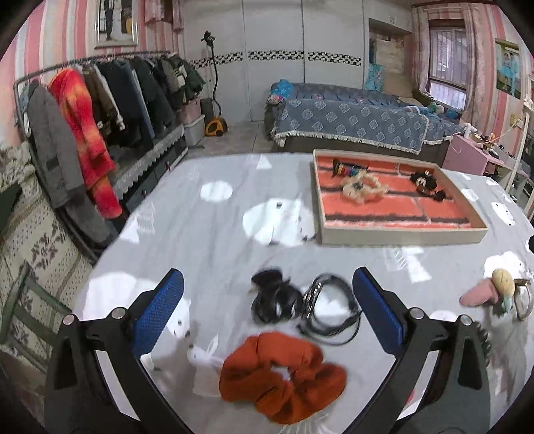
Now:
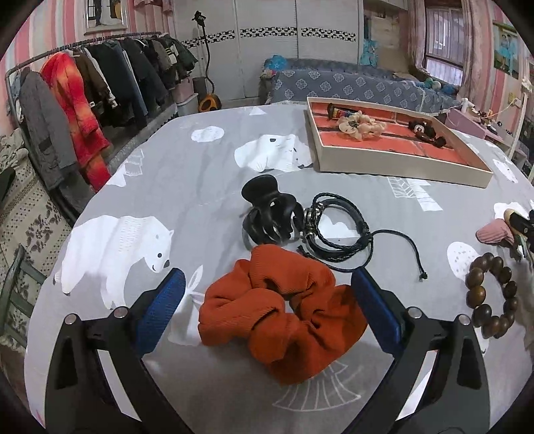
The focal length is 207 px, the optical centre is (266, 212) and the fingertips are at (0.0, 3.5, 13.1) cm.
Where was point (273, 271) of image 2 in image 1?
[276, 353]
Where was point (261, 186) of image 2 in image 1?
[268, 276]
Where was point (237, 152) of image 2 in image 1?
[244, 218]
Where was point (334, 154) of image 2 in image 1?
[335, 233]
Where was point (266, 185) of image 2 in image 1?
[273, 276]
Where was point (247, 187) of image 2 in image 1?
[256, 276]
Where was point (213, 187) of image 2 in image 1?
[223, 257]
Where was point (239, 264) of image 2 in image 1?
[249, 341]
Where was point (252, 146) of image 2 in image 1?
[259, 212]
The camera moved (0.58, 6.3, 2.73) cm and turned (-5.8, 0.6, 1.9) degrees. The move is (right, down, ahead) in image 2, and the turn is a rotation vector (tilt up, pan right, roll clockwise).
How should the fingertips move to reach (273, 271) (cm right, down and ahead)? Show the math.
Match in image 1: (276, 353)
Lens distortion: too large to triangulate
Depth ≈ 11.8 cm
Right of the camera = (x − centre x) × depth ÷ focal length = (273 − 266) × 11.8 ÷ 207 = 0.4 cm
Down from the camera = (y − centre y) × depth ÷ focal length = (271 − 212) × 11.8 ÷ 207 = 3.4 cm
From the fingertips = (right, down, depth) − fingertips = (0.4, 3.4, 11.8) − (0.0, 3.5, 13.1) = (0.4, -0.1, -1.3) cm
Would closing now pinch that exact spot? yes
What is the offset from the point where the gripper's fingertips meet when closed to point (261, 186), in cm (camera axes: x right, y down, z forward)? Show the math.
Match in image 1: (268, 276)
Lens distortion: small
With the camera's turn undone = (268, 276) rotated by (5.8, -0.6, -1.9) degrees = (268, 254)
Parallax in y = 254 − 186 = 68 px
Pixels from centre = 254 − 212 = 42 px
Depth = (focal length × move down − pixels from centre × move ahead) ÷ parallax = (207 × 6.3 − 42 × 2.73) ÷ 68 = (1304.1 − 114.66) ÷ 68 = 1189.44 ÷ 68 = 17.5 cm
Right of the camera = (x − centre x) × depth ÷ focal length = (261 − 266) × 17.5 ÷ 207 = -0.4 cm
Down from the camera = (y − centre y) × depth ÷ focal length = (186 − 212) × 17.5 ÷ 207 = -2.2 cm
From the fingertips = (right, down, depth) − fingertips = (-0.4, -2.2, 17.5) − (0.0, 3.5, 13.1) = (-0.4, -5.7, 4.4) cm
Would closing now pinch that exact spot? no
